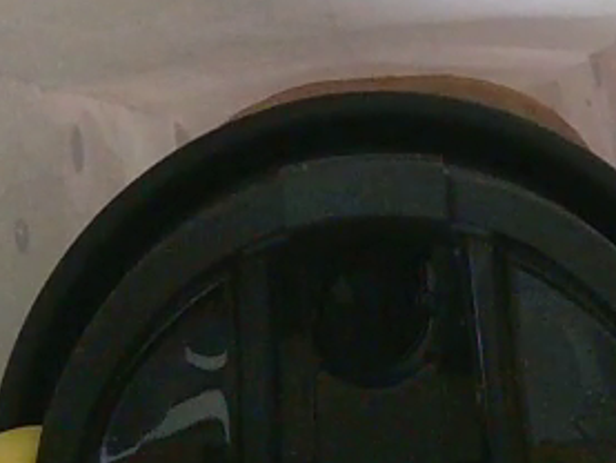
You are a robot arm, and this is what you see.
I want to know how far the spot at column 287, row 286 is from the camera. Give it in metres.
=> Approx. 0.085 m
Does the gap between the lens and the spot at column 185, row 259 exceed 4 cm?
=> Yes
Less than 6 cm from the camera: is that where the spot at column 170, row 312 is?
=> No
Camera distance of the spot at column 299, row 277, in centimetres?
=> Approx. 8.5 cm
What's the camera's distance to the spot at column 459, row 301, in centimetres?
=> Approx. 8.4 cm
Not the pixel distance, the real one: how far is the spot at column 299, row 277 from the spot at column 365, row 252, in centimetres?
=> Approx. 0.7 cm
